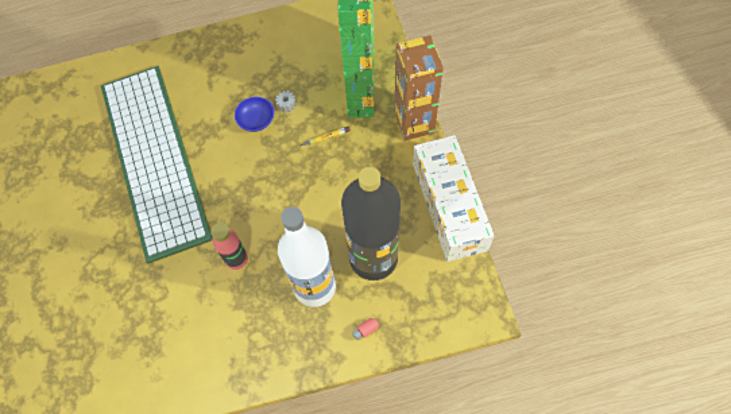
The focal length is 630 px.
Input: Distance from the box at (452, 198) to the keyboard at (155, 166) (centimeters)?
Output: About 58 centimetres.
Input: Does the camera see the box at (452, 198) from a shorter distance than the bottle at (305, 260)?
Output: No.
Input: What depth would a depth sensor at the camera report for pixel (124, 37) (centimeters)?
Output: About 236 centimetres.
Input: Can you measure pixel (124, 37) to the bottle at (305, 260) (centimeters)?
Output: About 180 centimetres.
Input: Does the camera see pixel (211, 26) from a shorter distance than pixel (194, 246)?
Output: No.
